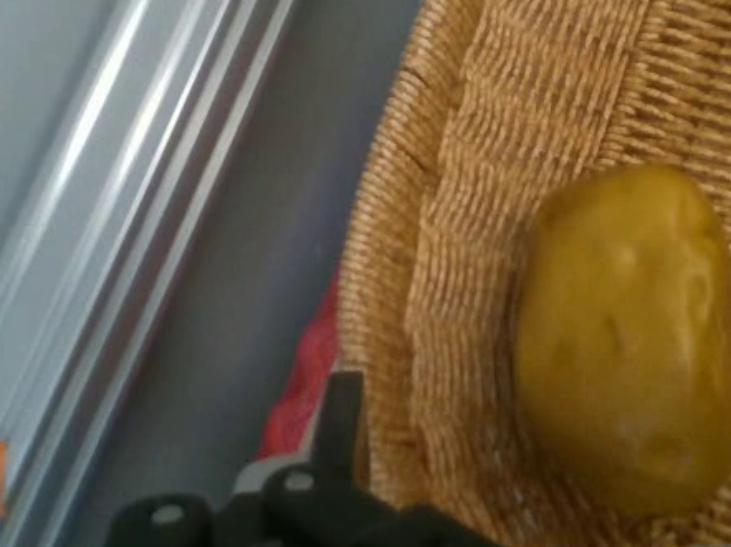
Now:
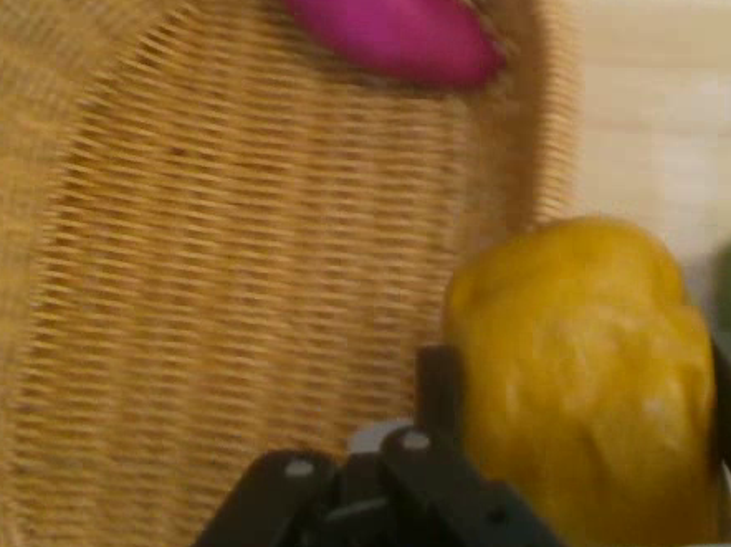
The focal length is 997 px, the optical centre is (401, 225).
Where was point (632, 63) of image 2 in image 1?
out of view
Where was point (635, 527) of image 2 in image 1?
out of view
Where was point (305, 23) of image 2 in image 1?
out of view
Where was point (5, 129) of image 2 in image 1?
out of view
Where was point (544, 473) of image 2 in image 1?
out of view
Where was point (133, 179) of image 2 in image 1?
out of view
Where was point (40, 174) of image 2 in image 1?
out of view
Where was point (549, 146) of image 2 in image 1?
out of view
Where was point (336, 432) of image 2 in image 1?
out of view
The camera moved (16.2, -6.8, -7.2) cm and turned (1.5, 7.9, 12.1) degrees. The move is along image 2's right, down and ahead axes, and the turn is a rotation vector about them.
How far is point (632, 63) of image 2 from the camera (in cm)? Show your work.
Match in image 1: out of view, so can't triangulate
Depth ≈ 35.9 cm
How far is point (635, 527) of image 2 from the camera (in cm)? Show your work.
Match in image 1: out of view, so can't triangulate
Depth ≈ 15.5 cm
